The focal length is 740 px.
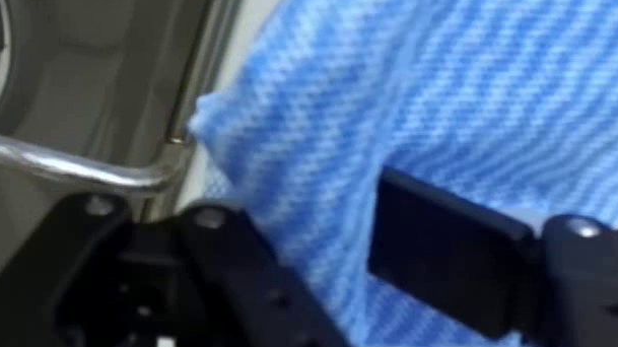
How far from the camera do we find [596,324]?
0.326ft

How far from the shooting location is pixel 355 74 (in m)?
0.13

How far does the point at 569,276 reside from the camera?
0.11 meters

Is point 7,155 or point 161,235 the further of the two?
point 7,155

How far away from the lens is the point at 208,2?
0.688ft

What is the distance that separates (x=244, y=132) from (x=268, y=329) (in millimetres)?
47

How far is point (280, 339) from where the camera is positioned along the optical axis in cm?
9.2

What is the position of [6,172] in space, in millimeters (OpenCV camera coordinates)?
(-101, 0, 240)

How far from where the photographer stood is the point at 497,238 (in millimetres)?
129

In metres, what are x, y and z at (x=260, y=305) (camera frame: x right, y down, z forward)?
(-0.007, 0.017, 0.099)

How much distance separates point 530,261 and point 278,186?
0.138ft

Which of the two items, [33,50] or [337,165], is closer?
[337,165]

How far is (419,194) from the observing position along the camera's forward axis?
138mm

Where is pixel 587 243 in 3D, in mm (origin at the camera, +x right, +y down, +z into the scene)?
(43, 11, 129)

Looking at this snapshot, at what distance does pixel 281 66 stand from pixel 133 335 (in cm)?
5.4

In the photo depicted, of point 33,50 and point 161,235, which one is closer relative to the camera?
point 161,235

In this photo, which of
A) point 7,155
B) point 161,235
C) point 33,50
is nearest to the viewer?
point 161,235

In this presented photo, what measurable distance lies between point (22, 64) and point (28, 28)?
0.039ft

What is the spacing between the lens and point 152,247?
0.12 metres

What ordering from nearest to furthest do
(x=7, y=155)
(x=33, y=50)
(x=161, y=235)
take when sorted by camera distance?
(x=161, y=235)
(x=7, y=155)
(x=33, y=50)

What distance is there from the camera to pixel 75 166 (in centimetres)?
18.6

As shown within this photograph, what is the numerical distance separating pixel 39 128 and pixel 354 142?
0.439 ft
